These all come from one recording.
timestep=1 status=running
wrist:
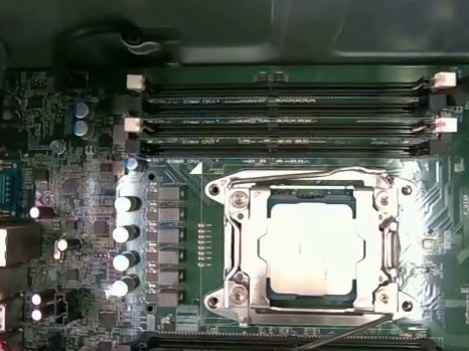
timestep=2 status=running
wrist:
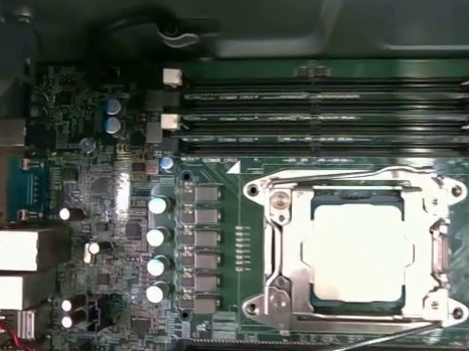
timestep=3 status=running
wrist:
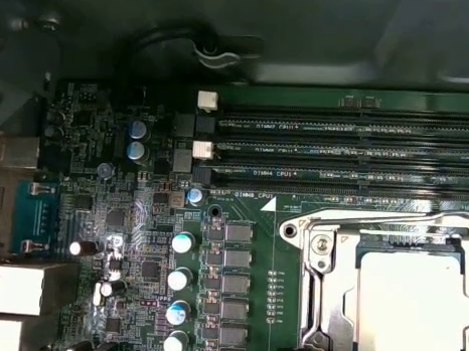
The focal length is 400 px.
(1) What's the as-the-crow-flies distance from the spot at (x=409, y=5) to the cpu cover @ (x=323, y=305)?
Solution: 4.3 inches
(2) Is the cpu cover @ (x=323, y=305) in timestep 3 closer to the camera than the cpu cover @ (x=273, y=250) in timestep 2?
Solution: Yes
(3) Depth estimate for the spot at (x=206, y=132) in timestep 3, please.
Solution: 6.2 inches
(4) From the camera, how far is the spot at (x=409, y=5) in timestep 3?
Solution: 4.6 inches
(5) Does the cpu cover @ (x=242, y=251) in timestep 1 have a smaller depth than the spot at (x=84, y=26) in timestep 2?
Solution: No
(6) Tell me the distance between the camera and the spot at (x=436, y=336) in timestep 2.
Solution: 7.0 inches
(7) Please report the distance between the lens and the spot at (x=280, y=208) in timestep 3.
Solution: 6.6 inches
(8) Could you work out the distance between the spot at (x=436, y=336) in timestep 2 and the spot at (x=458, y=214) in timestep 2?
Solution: 2.2 inches
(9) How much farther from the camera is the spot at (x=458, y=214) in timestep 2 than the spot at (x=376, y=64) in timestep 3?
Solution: 1.0 inches
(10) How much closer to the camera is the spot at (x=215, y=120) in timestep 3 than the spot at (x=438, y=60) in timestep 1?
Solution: 1.3 inches
